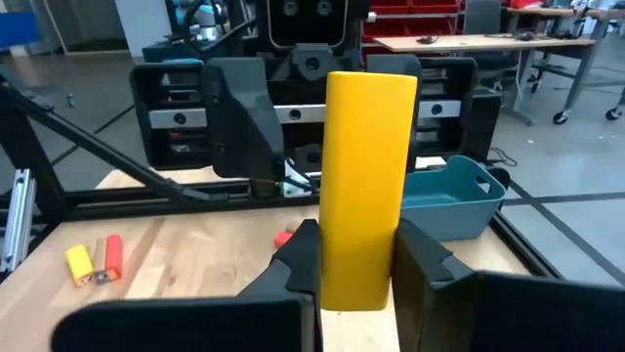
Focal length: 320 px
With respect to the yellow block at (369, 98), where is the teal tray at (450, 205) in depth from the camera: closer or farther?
Farther.
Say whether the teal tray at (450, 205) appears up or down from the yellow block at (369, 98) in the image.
Down.
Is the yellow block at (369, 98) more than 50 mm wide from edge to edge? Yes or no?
No.
